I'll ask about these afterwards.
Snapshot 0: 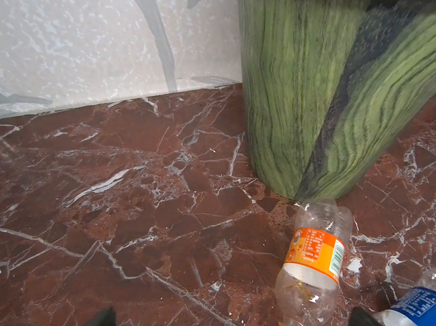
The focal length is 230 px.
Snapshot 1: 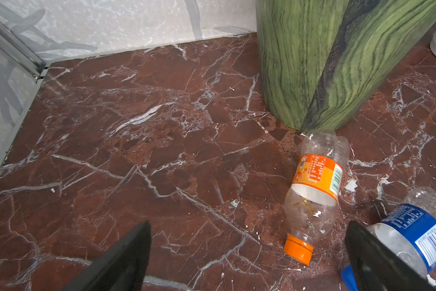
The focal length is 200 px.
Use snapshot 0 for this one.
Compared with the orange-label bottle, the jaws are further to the left in the image.
